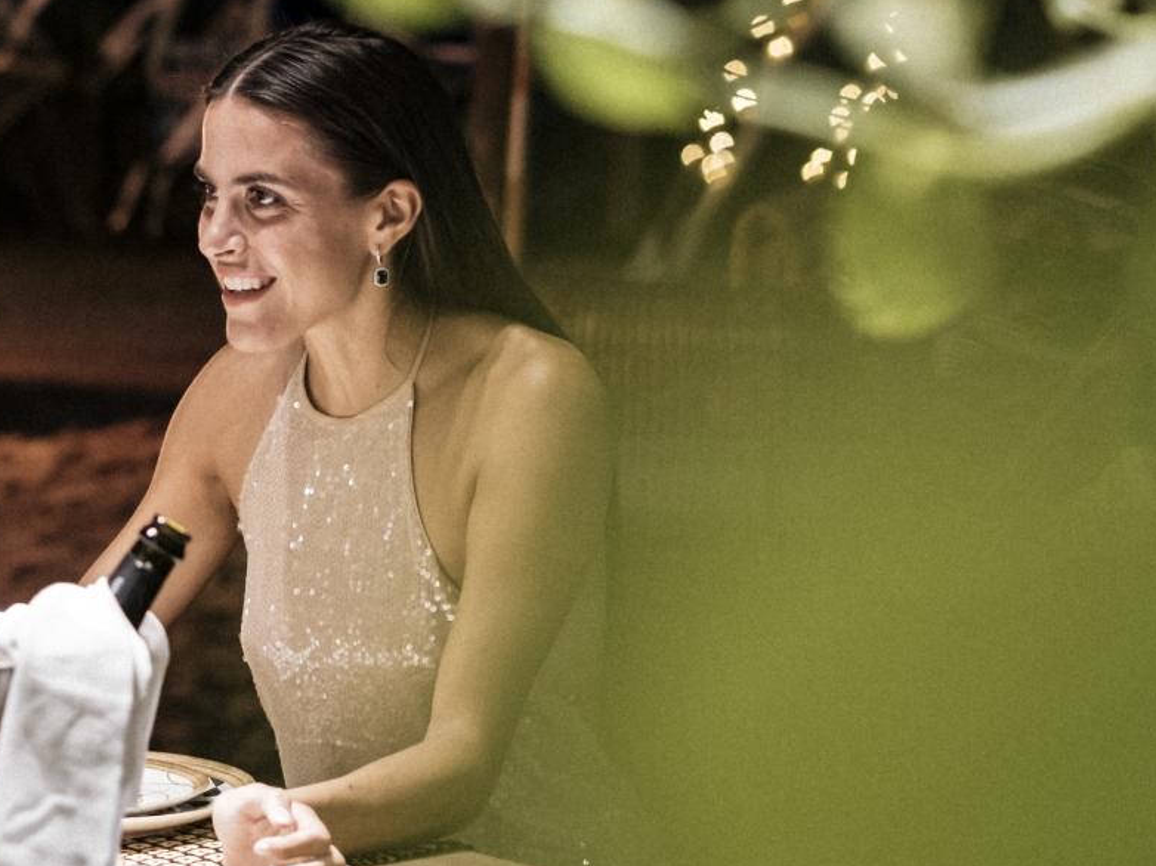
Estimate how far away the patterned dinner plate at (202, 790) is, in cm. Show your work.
Edge pixels: (128, 813), (247, 784)
Actual span ≈ 10.7 cm
Span in pixels = √((247 - 128)² + (813 - 784)²) = 122 px
Focal length ≈ 2710 px
Depth = focal length × actual span / span in pixels = 2710 × 10.7 / 122 = 237.7 cm
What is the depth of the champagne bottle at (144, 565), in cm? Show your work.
Edge pixels: (174, 521), (120, 608)
Actual span ≈ 6.6 cm
Span in pixels = √((174 - 120)² + (608 - 521)²) = 102 px
Depth = focal length × actual span / span in pixels = 2710 × 6.6 / 102 = 175.4 cm
